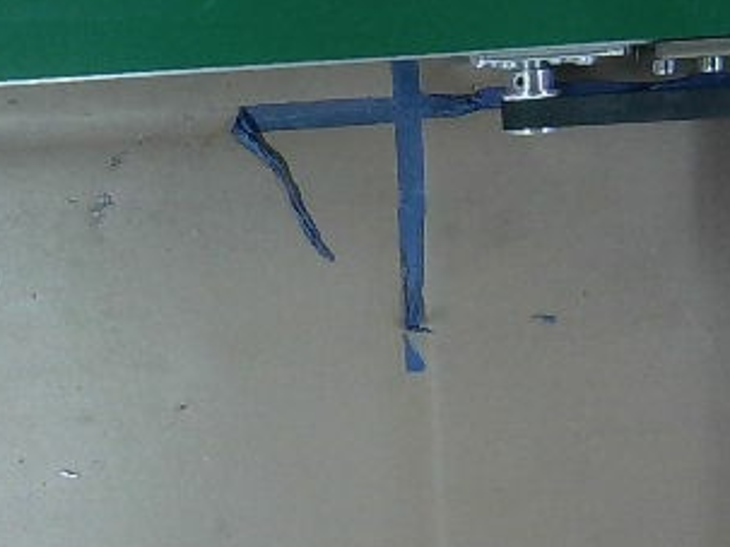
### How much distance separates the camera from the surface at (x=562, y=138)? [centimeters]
42.5

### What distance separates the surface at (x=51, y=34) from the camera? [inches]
13.5

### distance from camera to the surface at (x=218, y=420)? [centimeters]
43.8

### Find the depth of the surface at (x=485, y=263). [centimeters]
43.2

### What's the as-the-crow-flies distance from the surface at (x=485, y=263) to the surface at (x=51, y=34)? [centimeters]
18.2

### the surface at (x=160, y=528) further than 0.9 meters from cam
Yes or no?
no

